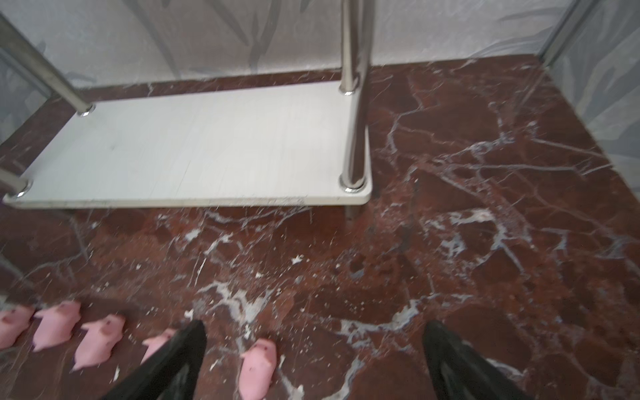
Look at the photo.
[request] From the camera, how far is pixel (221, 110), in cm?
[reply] ~34.7 centimetres.
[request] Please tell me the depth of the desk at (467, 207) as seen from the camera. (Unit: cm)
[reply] ~28.8 centimetres.
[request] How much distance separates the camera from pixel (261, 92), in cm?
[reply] ~35.6 centimetres.
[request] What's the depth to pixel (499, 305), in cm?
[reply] ~23.2 centimetres.
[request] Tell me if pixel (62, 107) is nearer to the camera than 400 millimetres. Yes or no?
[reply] No.
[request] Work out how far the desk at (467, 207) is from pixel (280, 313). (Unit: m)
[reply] ~0.262 metres.
